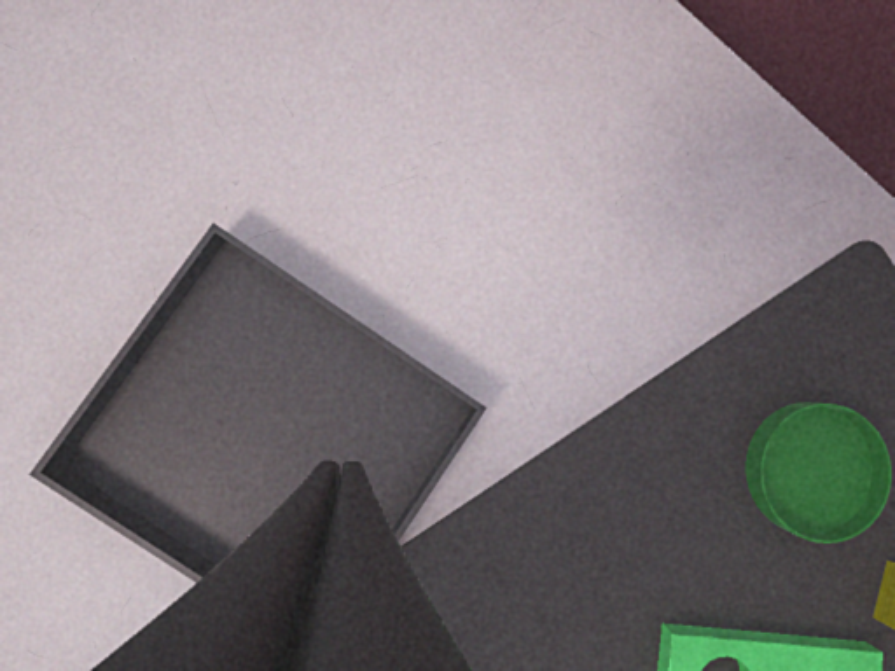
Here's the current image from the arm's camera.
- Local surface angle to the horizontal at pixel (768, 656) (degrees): 0
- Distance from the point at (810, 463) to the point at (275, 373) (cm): 32.1
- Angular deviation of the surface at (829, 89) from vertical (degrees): 0
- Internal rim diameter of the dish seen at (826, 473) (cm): 7.7
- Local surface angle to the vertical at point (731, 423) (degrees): 90
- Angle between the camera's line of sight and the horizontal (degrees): 85
